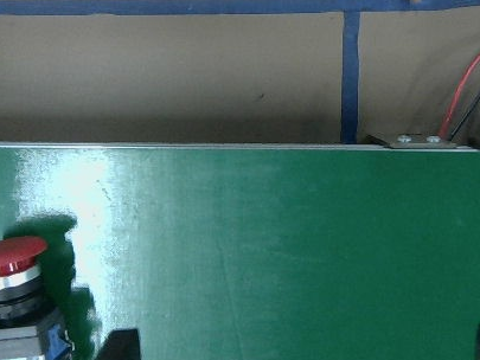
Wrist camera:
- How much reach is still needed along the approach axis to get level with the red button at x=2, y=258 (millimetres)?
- roughly 115 millimetres
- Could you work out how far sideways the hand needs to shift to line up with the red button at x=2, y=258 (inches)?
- left 5.6 inches
